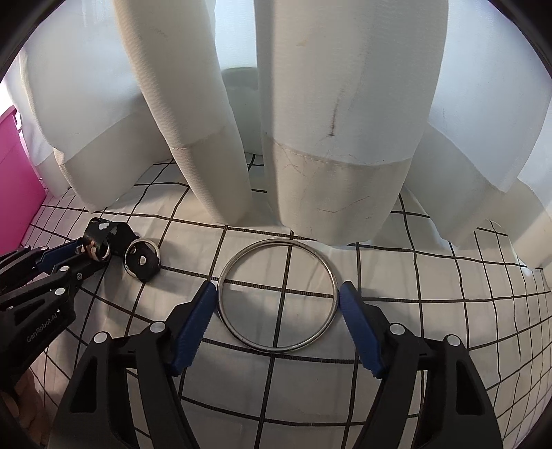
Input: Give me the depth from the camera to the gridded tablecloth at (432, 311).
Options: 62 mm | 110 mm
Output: 110 mm
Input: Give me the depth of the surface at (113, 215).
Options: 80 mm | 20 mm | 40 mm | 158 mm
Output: 158 mm
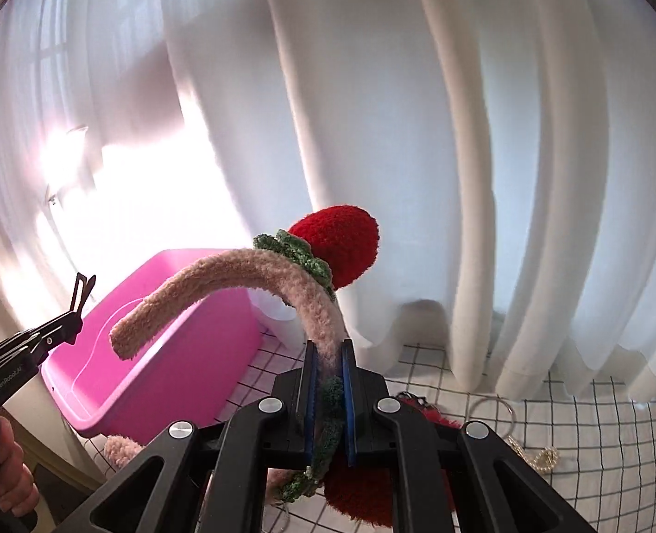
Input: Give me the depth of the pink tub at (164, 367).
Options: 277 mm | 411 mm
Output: 277 mm
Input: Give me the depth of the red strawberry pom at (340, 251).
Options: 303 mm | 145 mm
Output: 145 mm
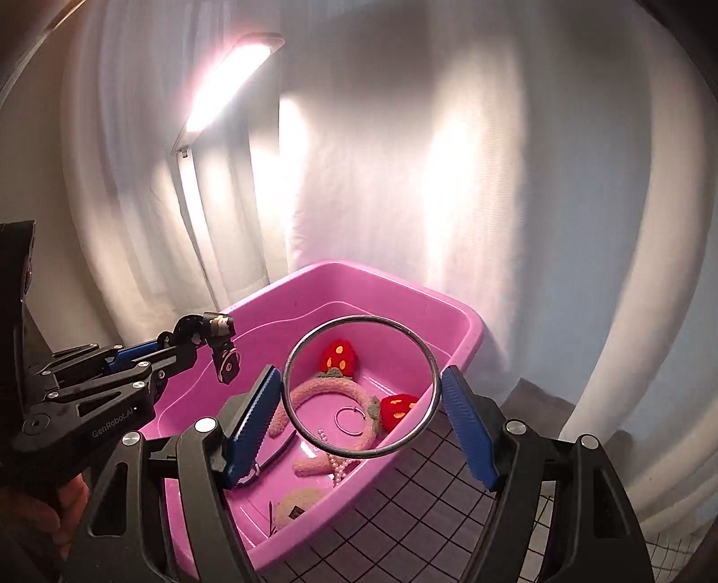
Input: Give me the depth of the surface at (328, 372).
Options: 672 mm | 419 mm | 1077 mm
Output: 419 mm
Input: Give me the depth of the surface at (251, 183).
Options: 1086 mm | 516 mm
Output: 516 mm
